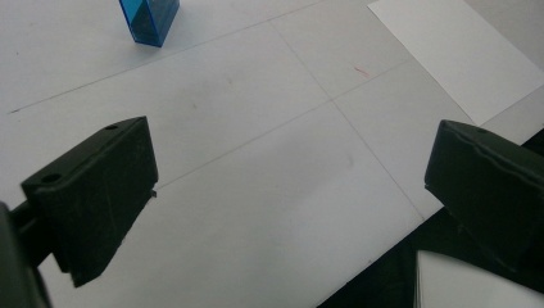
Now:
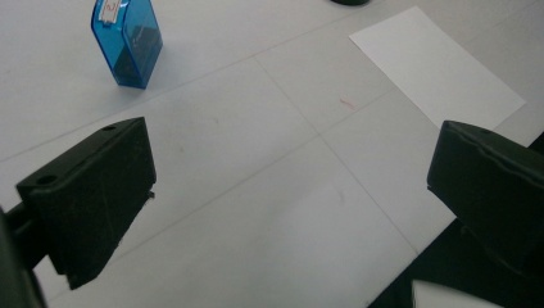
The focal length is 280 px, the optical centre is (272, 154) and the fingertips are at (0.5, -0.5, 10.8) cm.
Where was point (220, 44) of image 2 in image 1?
[236, 7]
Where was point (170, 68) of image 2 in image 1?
[186, 28]
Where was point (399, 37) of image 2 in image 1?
[420, 9]
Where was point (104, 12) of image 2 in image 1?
out of view
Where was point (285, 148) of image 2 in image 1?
[297, 111]
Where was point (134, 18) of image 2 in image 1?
out of view
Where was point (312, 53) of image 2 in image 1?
[329, 20]
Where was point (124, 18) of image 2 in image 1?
out of view
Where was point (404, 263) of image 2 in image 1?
[409, 229]
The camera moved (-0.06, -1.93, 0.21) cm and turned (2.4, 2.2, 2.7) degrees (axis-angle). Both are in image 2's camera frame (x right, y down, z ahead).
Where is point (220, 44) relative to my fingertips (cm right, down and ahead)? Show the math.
Match in image 1: (236, 7)
Lens distortion: small
Without the rotation = (236, 7) rotated by (-2.4, -2.2, -2.7) degrees = (219, 23)
Parallax in y = 23 - 44 = -21 px
Pixels from centre = 23 - 154 = -131 px
Depth = (focal length * move down - pixels from centre * move ahead) / parallax = (280 * (-1.93) - (-131) * 0.21) / (-21) = (-540.4 - (-27.51)) / (-21) = -512.89 / (-21) = 24.4 cm
Right of the camera = (x - centre x) * depth / focal length = (220 - 272) * 24.4 / 280 = -4.5 cm
Down from the camera = (y - centre y) * depth / focal length = (44 - 154) * 24.4 / 280 = -9.6 cm
From the fingertips = (right, down, depth) - fingertips = (-4.5, -9.6, 24.4) - (0.5, -0.5, 10.8) = (-5.0, -9.1, 13.6) cm
Between the fingers? no
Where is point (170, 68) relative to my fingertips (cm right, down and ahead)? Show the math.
Match in image 1: (186, 28)
Lens distortion: small
Without the rotation = (186, 28) rotated by (-2.4, -2.2, -2.7) degrees = (170, 45)
Parallax in y = 45 - 68 = -23 px
Pixels from centre = 45 - 154 = -109 px
Depth = (focal length * move down - pixels from centre * move ahead) / parallax = (280 * (-1.93) - (-109) * 0.21) / (-23) = (-540.4 - (-22.89)) / (-23) = -517.51 / (-23) = 22.5 cm
Right of the camera = (x - centre x) * depth / focal length = (170 - 272) * 22.5 / 280 = -8.2 cm
Down from the camera = (y - centre y) * depth / focal length = (68 - 154) * 22.5 / 280 = -6.9 cm
From the fingertips = (right, down, depth) - fingertips = (-8.2, -6.9, 22.5) - (0.5, -0.5, 10.8) = (-8.7, -6.4, 11.7) cm
Between the fingers? no
